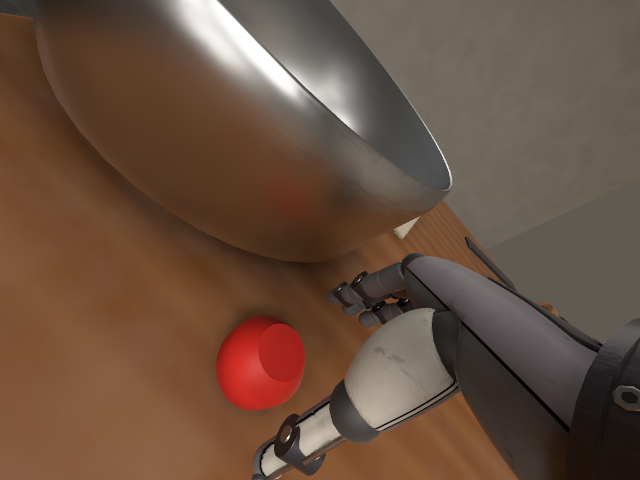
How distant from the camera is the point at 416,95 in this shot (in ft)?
13.329

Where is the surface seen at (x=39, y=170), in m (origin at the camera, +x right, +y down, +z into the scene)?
(-0.166, -0.041, 0.153)

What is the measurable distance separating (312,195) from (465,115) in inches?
188.82

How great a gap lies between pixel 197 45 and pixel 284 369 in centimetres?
16.5

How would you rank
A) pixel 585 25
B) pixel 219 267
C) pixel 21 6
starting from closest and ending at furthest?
pixel 219 267
pixel 21 6
pixel 585 25

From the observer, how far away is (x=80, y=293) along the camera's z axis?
13.7 cm

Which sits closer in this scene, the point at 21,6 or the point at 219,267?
the point at 219,267

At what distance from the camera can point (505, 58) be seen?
3500 mm

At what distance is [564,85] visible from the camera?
3.417 metres

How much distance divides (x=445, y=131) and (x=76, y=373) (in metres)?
4.898

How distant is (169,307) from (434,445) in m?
0.278

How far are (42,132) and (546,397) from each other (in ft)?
0.869

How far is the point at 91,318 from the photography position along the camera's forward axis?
0.442 ft

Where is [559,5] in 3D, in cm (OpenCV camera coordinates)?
(288.4, -282.4, 311.4)

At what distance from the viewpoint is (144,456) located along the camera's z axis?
0.402ft

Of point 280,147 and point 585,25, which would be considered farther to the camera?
point 585,25

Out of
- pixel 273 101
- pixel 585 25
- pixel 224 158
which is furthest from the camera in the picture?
pixel 585 25

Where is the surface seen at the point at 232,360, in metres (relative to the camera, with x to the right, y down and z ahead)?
(-0.051, 0.070, 0.151)

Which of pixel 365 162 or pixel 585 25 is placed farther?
pixel 585 25

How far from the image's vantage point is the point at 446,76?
381.8 cm

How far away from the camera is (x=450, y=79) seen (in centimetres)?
381.7

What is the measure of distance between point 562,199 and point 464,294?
5450mm

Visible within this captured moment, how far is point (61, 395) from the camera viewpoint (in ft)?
0.378
